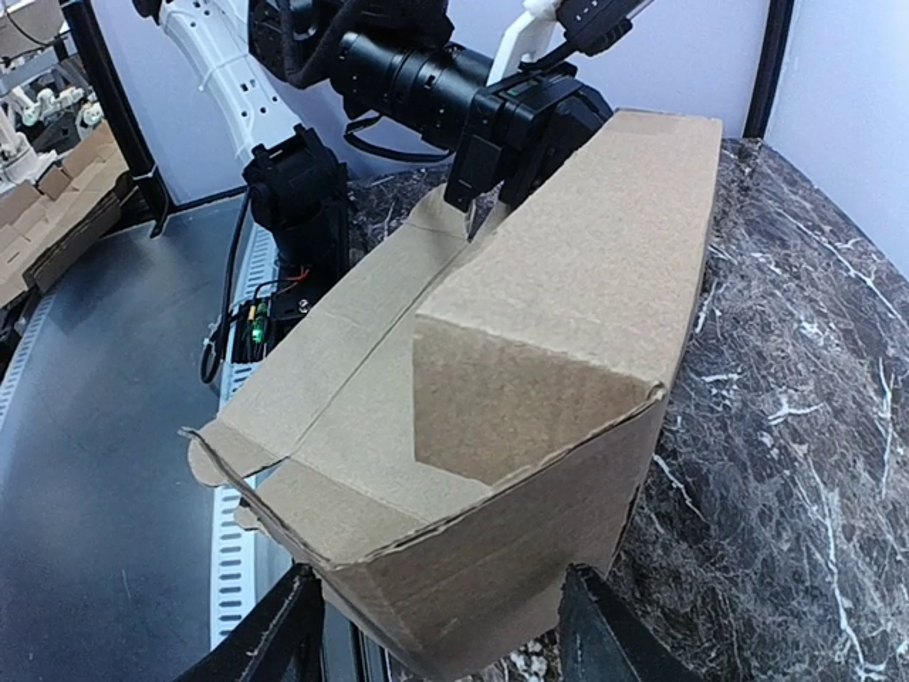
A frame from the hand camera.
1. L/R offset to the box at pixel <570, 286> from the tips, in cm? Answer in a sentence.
To line the gripper up with the box at pixel <570, 286>, it needs to move 2.6 centimetres right.
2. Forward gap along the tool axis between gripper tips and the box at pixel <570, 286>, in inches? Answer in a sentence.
For the fingertips to be even with the box at pixel <570, 286>, the arm must advance 1.2 inches.
